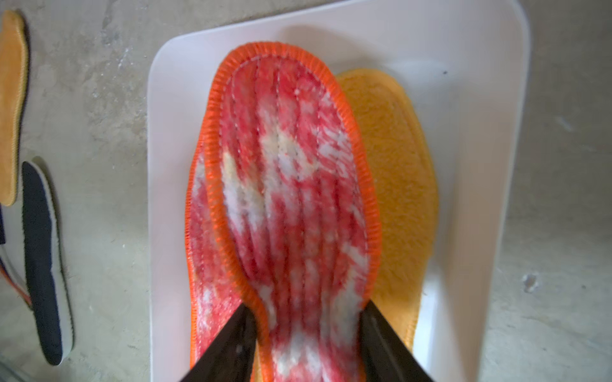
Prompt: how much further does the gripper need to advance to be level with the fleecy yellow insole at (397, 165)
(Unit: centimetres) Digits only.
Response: 4.6

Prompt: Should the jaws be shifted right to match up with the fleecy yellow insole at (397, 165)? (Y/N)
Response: Y.

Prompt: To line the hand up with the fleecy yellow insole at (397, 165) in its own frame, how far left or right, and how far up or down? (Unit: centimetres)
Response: right: 4.8, up: 4.8

